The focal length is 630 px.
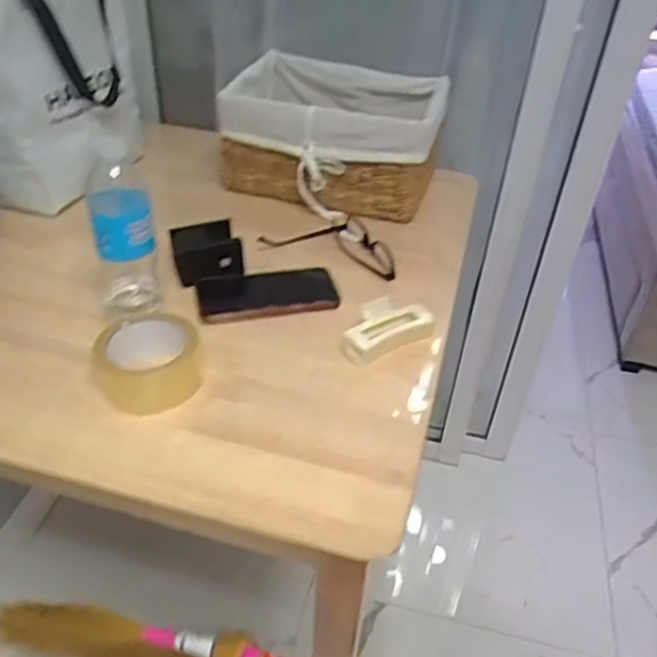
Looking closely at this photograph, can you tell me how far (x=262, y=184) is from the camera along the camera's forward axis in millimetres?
935

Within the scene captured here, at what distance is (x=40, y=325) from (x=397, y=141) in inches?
19.57

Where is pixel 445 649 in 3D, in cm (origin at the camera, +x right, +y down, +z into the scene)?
(22.3, 61.2, 119.6)

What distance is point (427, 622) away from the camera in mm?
1217

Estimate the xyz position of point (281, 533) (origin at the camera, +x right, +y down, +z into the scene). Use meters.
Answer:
(-0.039, 0.169, 0.516)

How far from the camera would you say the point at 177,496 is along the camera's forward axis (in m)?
0.530

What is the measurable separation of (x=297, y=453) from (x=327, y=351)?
0.473 ft

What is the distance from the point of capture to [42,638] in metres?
0.819

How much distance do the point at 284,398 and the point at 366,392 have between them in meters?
0.085

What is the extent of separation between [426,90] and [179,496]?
752 millimetres

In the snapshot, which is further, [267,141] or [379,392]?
[267,141]

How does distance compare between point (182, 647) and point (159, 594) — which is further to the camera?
point (159, 594)

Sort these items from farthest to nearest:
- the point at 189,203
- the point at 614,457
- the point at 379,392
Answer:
1. the point at 614,457
2. the point at 189,203
3. the point at 379,392

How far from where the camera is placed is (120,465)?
549 mm

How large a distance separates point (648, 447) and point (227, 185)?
128.6 cm

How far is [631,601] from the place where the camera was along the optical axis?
1.282m

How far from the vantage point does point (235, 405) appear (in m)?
0.614

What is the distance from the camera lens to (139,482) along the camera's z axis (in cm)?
53.8

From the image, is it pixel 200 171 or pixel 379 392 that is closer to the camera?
pixel 379 392

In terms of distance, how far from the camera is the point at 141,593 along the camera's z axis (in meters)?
1.246

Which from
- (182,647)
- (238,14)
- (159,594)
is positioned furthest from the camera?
(159,594)

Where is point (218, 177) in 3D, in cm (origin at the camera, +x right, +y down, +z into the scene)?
(-17.1, -23.4, 97.5)

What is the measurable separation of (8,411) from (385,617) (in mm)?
887
